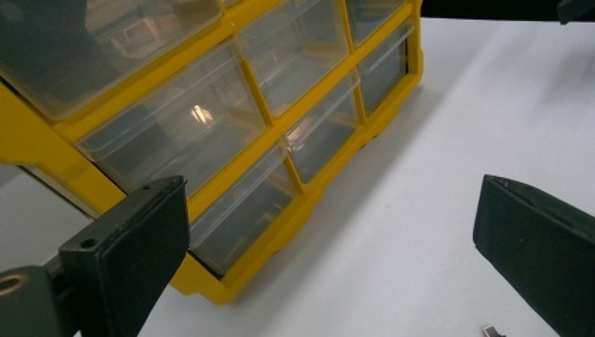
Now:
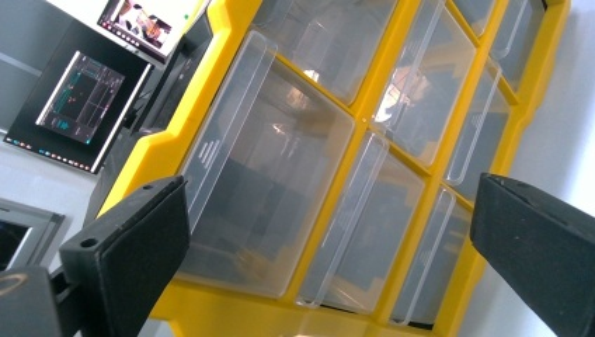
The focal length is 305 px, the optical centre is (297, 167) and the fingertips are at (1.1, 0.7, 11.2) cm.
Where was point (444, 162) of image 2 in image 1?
[290, 120]
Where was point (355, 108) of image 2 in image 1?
[228, 8]
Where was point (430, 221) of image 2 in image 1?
[255, 165]
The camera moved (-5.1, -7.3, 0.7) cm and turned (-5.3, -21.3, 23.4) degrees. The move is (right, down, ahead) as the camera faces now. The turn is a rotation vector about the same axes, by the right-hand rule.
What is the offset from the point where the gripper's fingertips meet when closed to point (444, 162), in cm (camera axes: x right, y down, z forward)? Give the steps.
Same point in image 1: (290, 120)
Lens distortion: small
With the camera's turn undone = (290, 120) rotated by (5.3, 21.3, -23.4) degrees = (379, 71)
Parallax in y = 71 - 162 = -91 px
Pixels from centre = 71 - 167 = -96 px
Depth = (focal length * move down - pixels from centre * move ahead) / parallax = (305 * (-7.3) - (-96) * 0.7) / (-91) = (-2226.5 - (-67.2)) / (-91) = -2159.3 / (-91) = 23.7 cm
Right of the camera = (x - centre x) * depth / focal length = (444 - 297) * 23.7 / 305 = 11.4 cm
Down from the camera = (y - centre y) * depth / focal length = (162 - 167) * 23.7 / 305 = -0.4 cm
Offset = (right, down, depth) - fingertips = (11.4, -0.4, 23.7) - (1.1, 0.7, 11.2) = (10.3, -1.1, 12.5) cm
Between the fingers? no
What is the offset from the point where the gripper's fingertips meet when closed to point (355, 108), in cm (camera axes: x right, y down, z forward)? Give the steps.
Same point in image 1: (228, 8)
Lens distortion: small
With the camera's turn undone = (228, 8) rotated by (5.3, 21.3, -23.4) degrees = (276, -1)
Parallax in y = -1 - 108 = -109 px
Pixels from centre = -1 - 167 = -168 px
Depth = (focal length * move down - pixels from centre * move ahead) / parallax = (305 * (-7.3) - (-168) * 0.7) / (-109) = (-2226.5 - (-117.6)) / (-109) = -2108.9 / (-109) = 19.3 cm
Right of the camera = (x - centre x) * depth / focal length = (355 - 297) * 19.3 / 305 = 3.7 cm
Down from the camera = (y - centre y) * depth / focal length = (108 - 167) * 19.3 / 305 = -3.7 cm
Offset = (right, down, depth) - fingertips = (3.7, -3.7, 19.3) - (1.1, 0.7, 11.2) = (2.6, -4.4, 8.1) cm
Between the fingers? no
